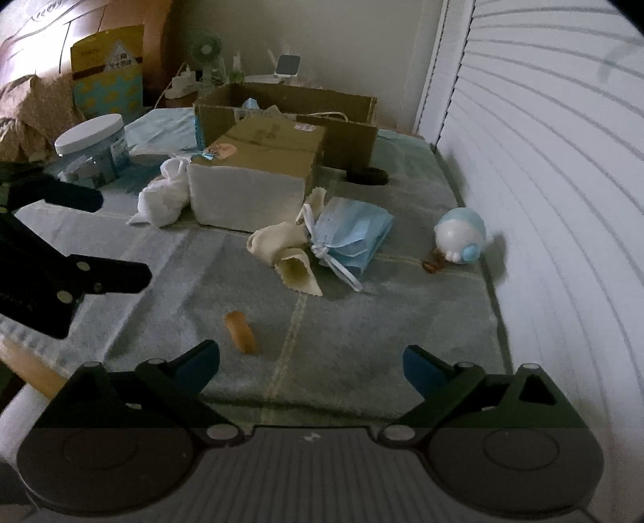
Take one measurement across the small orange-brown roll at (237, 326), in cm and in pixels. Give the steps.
Real size ≈ 2.7 cm
Edge pixels: (231, 311), (250, 353)
Apparent size = √((250 - 231)² + (353 - 311)²) = 46 px
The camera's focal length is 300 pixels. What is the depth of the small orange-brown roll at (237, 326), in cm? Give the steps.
Distance from the camera = focal length · real size / apparent size = 300 · 2.7 / 46 = 17.6 cm
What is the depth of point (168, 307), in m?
0.184
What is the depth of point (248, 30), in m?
0.771
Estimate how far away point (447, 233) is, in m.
0.230
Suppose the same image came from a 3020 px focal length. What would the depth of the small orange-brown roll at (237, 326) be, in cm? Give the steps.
Distance from the camera = focal length · real size / apparent size = 3020 · 2.7 / 46 = 177.3 cm
